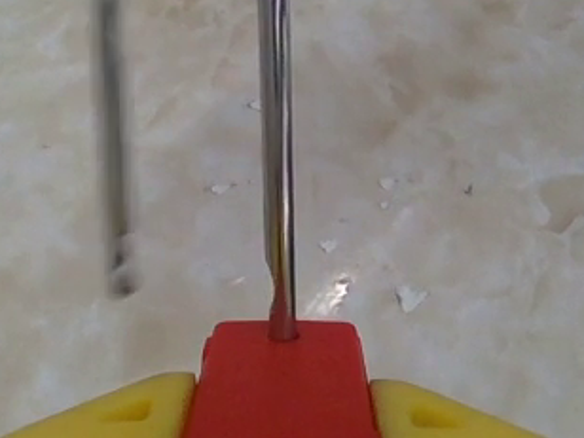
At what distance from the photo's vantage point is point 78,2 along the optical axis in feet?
1.177

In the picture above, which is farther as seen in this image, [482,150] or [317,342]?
[482,150]

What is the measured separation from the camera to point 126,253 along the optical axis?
0.307m

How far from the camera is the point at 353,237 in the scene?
343 mm

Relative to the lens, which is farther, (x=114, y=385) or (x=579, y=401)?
(x=579, y=401)

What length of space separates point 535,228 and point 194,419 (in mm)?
321

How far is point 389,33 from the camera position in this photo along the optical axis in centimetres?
40.6

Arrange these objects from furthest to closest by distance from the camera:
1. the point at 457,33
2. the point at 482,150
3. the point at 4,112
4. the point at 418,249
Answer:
1. the point at 457,33
2. the point at 482,150
3. the point at 418,249
4. the point at 4,112

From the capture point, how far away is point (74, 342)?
0.951ft

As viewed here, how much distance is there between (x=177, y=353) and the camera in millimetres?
299

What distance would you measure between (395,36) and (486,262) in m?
0.134

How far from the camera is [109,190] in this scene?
1.036ft

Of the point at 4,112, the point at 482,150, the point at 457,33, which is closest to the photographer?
the point at 4,112

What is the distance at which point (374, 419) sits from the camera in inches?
3.26

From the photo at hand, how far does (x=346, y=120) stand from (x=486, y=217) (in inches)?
3.28

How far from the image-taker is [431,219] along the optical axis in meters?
0.359

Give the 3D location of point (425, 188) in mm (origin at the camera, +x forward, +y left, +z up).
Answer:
(366, -65, 15)

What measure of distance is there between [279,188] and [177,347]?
0.218 meters

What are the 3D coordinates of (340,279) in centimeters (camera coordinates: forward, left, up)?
(33.2, -2.1, -2.6)

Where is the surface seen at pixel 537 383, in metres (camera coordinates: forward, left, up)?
(0.336, -0.107, -0.072)

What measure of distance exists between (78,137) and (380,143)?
0.476 ft

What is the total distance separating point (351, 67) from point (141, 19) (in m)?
0.111

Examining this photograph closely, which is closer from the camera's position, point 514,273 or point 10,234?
point 10,234
